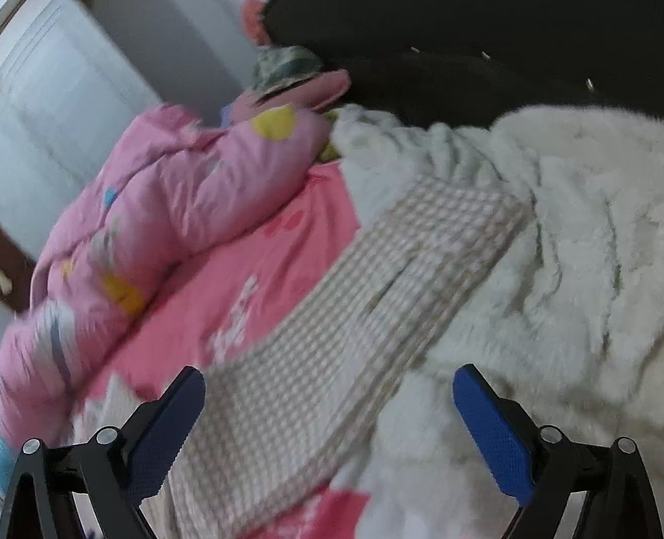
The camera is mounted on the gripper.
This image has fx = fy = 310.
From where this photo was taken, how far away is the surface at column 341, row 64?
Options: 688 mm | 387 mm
688 mm
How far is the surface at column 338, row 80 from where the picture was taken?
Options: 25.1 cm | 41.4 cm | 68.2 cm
68.2 cm
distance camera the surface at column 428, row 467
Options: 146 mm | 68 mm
146 mm
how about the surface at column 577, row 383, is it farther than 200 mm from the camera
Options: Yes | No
No
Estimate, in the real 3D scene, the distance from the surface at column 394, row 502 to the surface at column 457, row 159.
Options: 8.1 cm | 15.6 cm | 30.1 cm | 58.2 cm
30.1 cm
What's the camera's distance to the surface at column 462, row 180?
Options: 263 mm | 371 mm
263 mm
